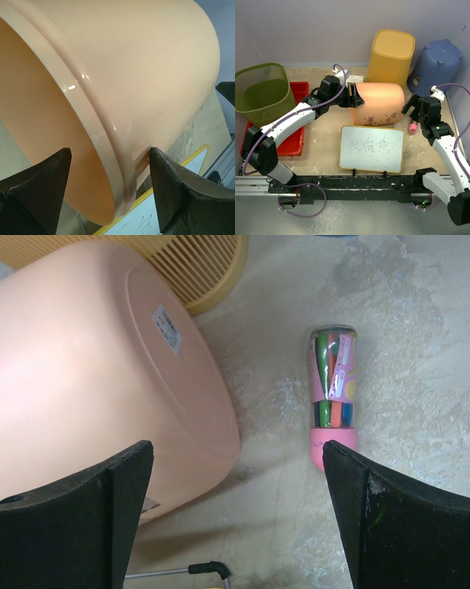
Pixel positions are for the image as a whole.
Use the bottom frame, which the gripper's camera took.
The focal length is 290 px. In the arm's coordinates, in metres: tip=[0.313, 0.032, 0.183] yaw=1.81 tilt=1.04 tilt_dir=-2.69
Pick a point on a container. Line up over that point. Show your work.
Container: pixel (95, 367)
Where the gripper would land: (292, 447)
Gap right in the image ≈ -0.075 m
Gap up in the image ≈ 0.043 m
Image right, in the arm's axes = (cos(yaw), sin(yaw)) = (cos(1.81), sin(1.81)) = (-0.237, 0.972)
Image up, in the arm's axes = (-sin(yaw), cos(yaw)) = (-0.972, -0.237)
Move = gap right × image right + gap up × image up = -0.075 × (-0.237, 0.972) + 0.043 × (-0.972, -0.237) = (-0.024, -0.083) m
Target = tip + move = (0.313, 0.032) + (-0.024, -0.083) = (0.289, -0.051) m
Length of the move = √((-0.024)² + (-0.083)²) = 0.086 m
Lined up before the move (within 0.02 m)? 0.086 ≥ 0.02, so no
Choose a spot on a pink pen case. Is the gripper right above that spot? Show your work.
Pink pen case: pixel (332, 393)
Where the gripper would land: (292, 447)
Gap right in the image ≈ 0.045 m
Gap up in the image ≈ 0.048 m
Image right, in the arm's axes = (cos(yaw), sin(yaw)) = (cos(1.81), sin(1.81)) = (-0.237, 0.972)
Image up, in the arm's axes = (-sin(yaw), cos(yaw)) = (-0.972, -0.237)
Move = gap right × image right + gap up × image up = 0.045 × (-0.237, 0.972) + 0.048 × (-0.972, -0.237) = (-0.057, 0.032) m
Target = tip + move = (0.313, 0.032) + (-0.057, 0.032) = (0.256, 0.064) m
Length of the move = √((-0.057)² + 0.032²) = 0.065 m
Lined up (within 0.02 m)? 0.065 ≥ 0.02, so no
